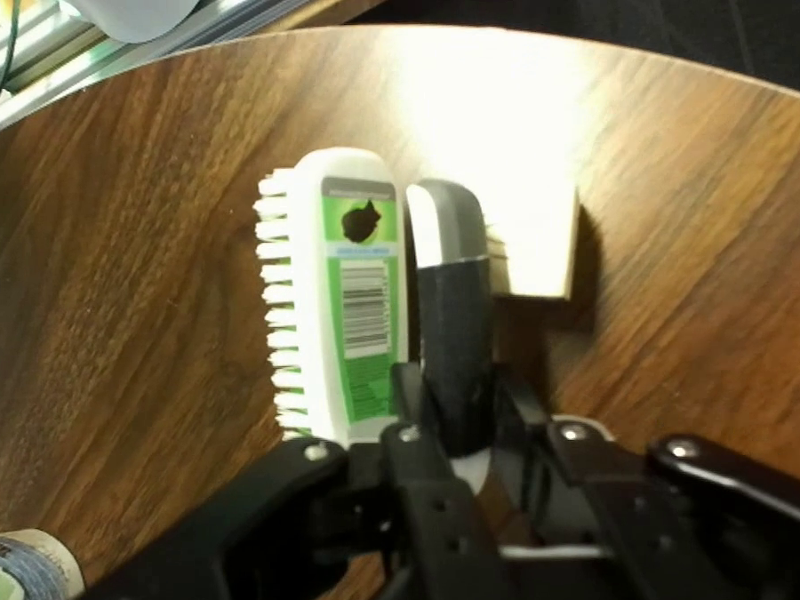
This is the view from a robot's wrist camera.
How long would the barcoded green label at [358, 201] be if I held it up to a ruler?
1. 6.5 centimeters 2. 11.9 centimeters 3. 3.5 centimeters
1. 6.5 centimeters
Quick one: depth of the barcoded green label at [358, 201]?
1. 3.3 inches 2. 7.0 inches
2. 7.0 inches
